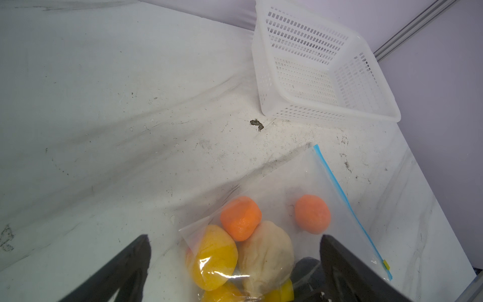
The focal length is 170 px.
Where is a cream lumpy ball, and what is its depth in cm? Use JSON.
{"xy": [264, 256], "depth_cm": 20.8}
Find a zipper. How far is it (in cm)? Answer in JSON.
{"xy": [337, 186], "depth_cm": 38.3}
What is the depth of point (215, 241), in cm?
20.1
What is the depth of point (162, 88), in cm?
30.6
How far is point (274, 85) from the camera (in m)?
0.266
